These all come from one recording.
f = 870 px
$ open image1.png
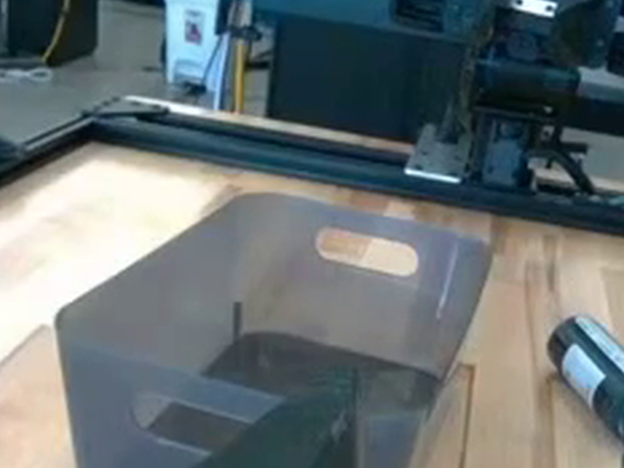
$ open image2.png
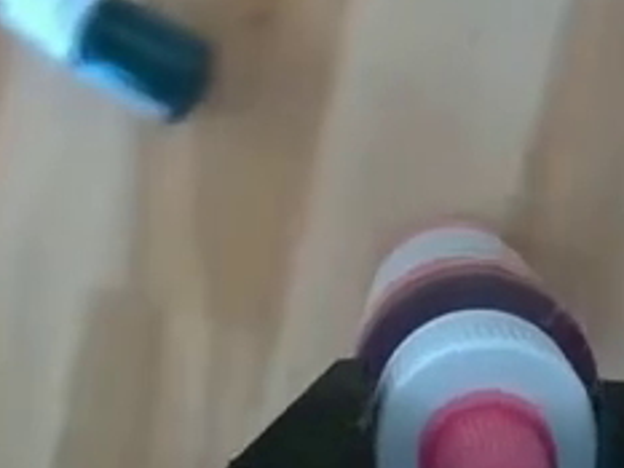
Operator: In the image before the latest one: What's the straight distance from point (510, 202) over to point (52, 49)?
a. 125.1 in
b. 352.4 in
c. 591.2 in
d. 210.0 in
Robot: a
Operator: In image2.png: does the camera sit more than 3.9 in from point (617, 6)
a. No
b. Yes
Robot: b
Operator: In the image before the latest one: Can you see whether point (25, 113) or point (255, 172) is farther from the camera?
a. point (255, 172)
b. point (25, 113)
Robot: b
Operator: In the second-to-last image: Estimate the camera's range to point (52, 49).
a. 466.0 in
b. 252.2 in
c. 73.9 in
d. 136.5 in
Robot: d
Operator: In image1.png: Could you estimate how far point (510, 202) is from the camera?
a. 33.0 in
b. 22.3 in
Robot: b
